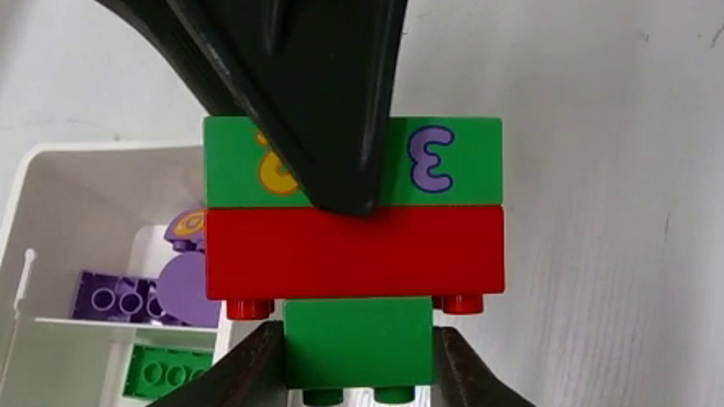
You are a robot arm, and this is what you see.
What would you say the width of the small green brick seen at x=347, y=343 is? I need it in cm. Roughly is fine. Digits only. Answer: 2
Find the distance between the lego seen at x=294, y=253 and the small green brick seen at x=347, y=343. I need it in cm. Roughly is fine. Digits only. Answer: 2
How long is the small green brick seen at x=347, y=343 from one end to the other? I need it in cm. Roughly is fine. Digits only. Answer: 3
